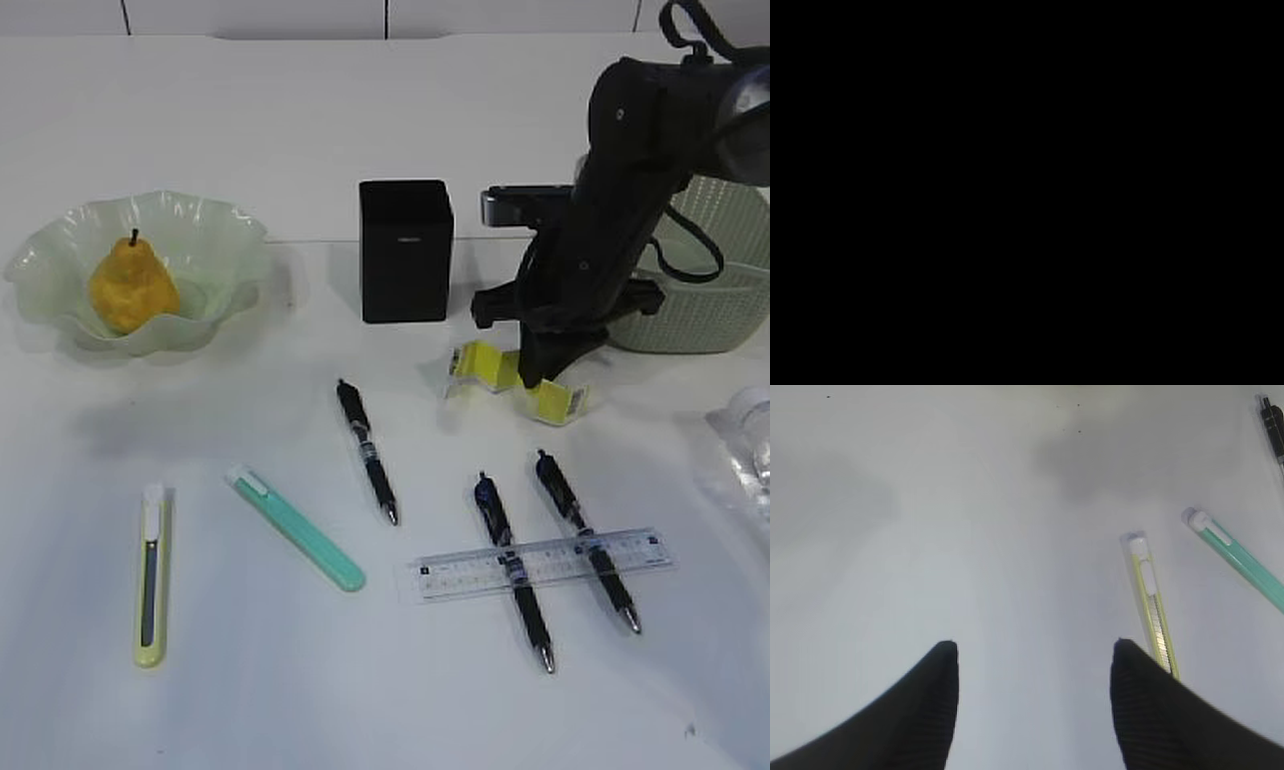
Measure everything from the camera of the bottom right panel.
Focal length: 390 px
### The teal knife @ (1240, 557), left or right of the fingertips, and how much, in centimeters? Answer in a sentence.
The side offset from the fingertips to the teal knife @ (1240, 557) works out to 17.4 centimeters to the right.

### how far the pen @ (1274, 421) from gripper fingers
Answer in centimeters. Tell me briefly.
The pen @ (1274, 421) sits 33.5 centimeters from the gripper's fingertips.

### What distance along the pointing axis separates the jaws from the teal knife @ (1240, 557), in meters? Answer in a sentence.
The teal knife @ (1240, 557) lies ahead of the gripper tips, along the gripper axis, by 0.213 meters.

